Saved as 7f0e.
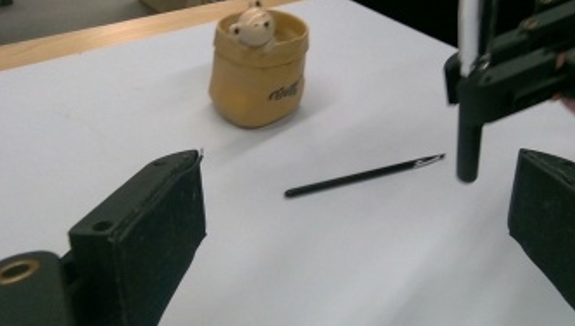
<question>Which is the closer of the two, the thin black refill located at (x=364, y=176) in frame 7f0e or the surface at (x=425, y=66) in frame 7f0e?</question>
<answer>The thin black refill located at (x=364, y=176) in frame 7f0e.</answer>
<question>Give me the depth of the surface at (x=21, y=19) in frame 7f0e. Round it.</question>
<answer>171 cm.</answer>
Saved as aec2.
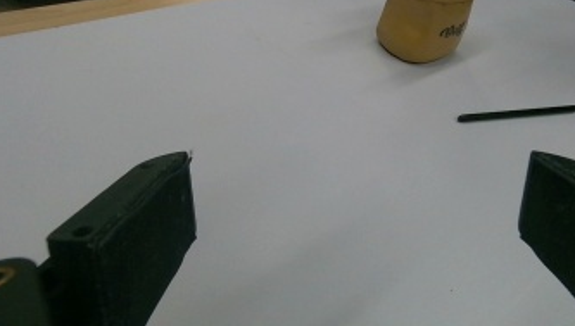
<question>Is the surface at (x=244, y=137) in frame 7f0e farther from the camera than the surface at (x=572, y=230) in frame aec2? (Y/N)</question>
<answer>Y.</answer>
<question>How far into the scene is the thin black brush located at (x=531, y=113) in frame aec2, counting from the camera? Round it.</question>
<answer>29 cm.</answer>
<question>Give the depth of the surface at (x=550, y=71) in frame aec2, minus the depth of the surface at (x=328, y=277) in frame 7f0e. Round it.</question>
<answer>11 cm.</answer>
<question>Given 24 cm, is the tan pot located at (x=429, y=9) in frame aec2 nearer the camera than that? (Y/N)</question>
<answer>N.</answer>
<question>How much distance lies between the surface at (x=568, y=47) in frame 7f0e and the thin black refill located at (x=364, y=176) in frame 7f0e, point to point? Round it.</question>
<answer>16 cm.</answer>
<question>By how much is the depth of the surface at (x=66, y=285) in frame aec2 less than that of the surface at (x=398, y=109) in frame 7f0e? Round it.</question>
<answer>31 cm.</answer>
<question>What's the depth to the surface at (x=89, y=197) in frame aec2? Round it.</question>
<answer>22 cm.</answer>
